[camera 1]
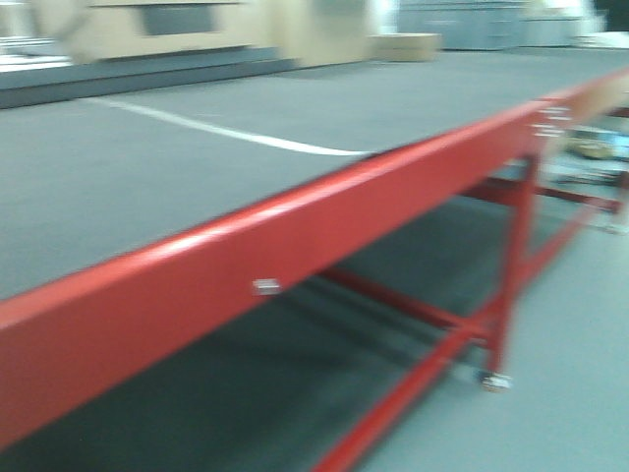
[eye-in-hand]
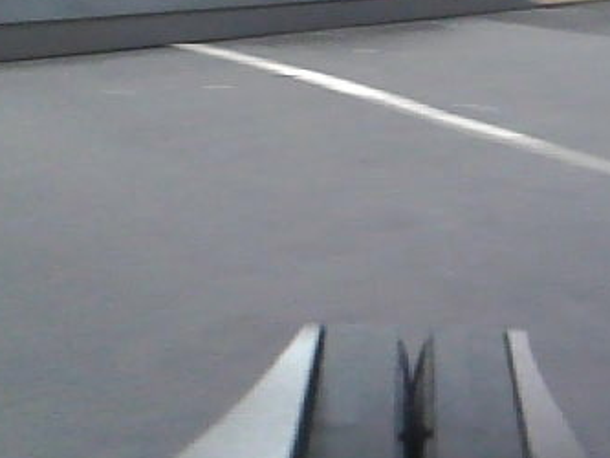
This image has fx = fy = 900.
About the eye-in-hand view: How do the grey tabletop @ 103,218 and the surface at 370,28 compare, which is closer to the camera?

The grey tabletop @ 103,218.

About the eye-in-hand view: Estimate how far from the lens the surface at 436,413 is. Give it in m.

0.102 meters.

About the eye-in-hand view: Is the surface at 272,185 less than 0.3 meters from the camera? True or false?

False.

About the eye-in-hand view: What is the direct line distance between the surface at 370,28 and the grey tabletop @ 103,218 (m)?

0.814 meters.

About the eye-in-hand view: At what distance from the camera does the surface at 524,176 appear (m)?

0.692 meters.

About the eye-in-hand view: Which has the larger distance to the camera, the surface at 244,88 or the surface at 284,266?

The surface at 244,88.

